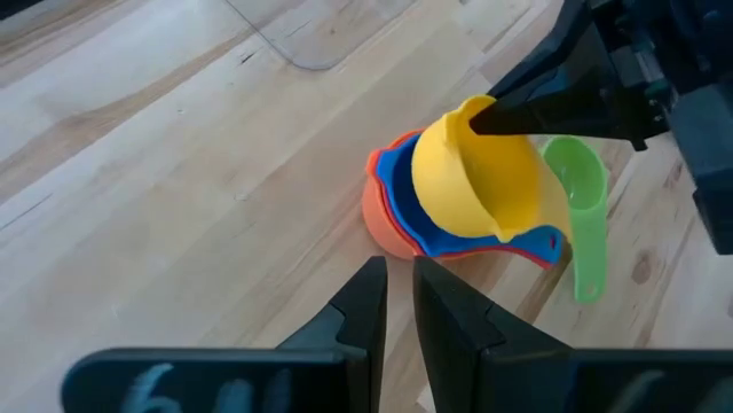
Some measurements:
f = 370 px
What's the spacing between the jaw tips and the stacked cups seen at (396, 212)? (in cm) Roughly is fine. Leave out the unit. 11
